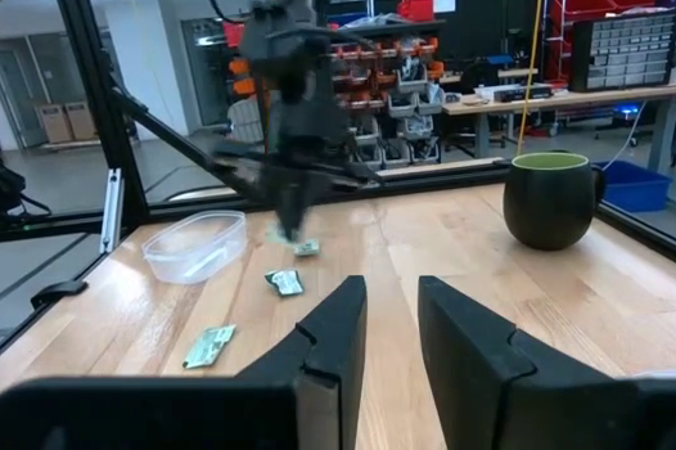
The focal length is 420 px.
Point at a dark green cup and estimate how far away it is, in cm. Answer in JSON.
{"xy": [554, 188], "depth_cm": 46.5}
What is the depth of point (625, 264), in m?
0.459
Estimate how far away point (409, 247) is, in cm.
55.4
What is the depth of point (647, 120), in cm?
359.0
